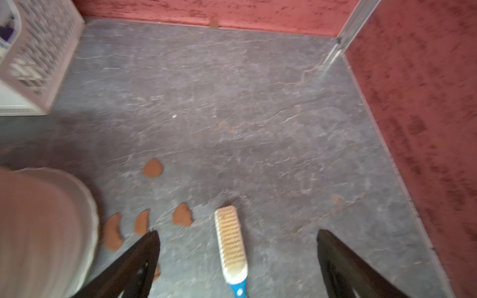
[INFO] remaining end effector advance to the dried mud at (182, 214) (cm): 13.1
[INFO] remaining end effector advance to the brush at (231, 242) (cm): 9.2
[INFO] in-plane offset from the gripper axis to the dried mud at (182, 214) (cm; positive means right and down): -9.0, 12.1
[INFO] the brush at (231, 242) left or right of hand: left
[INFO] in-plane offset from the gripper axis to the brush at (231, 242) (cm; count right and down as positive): -1.2, 12.9
